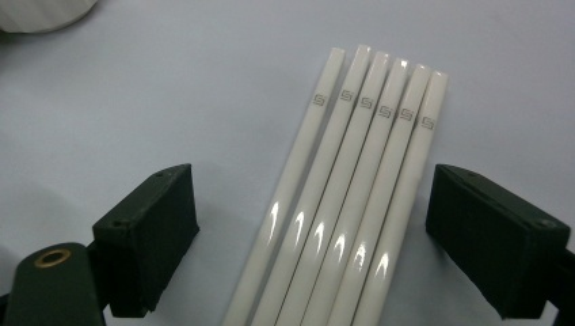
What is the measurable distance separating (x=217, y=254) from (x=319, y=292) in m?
0.035

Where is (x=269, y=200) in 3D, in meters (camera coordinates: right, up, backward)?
(-0.006, -0.013, -0.106)

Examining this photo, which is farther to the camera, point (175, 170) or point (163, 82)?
point (163, 82)

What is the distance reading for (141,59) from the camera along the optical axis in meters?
0.138

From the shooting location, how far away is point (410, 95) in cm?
12.4

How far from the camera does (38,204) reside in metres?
0.105

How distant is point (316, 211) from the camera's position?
0.100 m

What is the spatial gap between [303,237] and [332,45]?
94 mm

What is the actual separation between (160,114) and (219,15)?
66 mm

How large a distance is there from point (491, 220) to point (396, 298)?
4.1 centimetres

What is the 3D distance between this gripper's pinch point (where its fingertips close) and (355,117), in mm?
30

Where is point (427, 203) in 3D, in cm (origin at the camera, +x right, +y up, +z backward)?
(5.1, -1.4, -10.6)

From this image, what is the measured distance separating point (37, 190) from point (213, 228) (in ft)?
0.224

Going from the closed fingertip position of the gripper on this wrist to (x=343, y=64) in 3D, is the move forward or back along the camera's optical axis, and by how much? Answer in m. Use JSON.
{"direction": "forward", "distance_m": 0.022}

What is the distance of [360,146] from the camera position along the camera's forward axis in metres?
0.110

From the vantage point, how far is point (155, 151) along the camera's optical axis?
115 millimetres

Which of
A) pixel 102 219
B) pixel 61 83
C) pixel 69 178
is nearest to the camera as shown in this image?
pixel 102 219

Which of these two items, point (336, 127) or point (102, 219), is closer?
point (102, 219)

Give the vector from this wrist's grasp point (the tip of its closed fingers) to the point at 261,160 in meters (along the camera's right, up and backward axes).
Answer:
(-0.019, 0.007, -0.001)

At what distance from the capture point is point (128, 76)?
0.133m

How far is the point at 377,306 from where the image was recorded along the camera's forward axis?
0.088 metres

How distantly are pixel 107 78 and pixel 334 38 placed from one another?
10.7 centimetres

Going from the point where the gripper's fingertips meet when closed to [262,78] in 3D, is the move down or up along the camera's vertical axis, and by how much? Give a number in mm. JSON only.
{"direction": "up", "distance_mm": 45}

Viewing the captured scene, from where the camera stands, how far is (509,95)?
0.128 m

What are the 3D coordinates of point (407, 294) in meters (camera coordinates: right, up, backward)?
(0.038, -0.041, -0.092)

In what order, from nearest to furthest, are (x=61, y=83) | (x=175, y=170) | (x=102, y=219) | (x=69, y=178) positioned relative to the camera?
(x=102, y=219) → (x=175, y=170) → (x=69, y=178) → (x=61, y=83)

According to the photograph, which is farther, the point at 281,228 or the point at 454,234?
the point at 281,228
